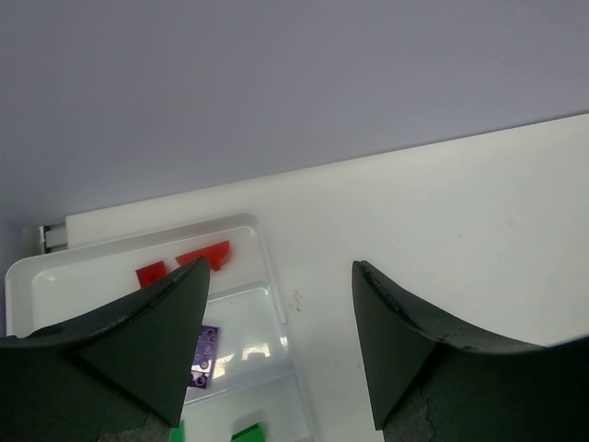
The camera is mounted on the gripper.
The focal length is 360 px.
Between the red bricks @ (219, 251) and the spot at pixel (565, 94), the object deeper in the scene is the spot at pixel (565, 94).
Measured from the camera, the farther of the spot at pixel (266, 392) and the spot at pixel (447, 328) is the spot at pixel (266, 392).
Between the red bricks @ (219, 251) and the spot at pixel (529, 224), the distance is 433 mm.
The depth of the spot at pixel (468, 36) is 348 mm.
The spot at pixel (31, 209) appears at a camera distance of 414 mm.
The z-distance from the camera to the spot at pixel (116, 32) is 247 mm.
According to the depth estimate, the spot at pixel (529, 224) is 508 mm from the camera.
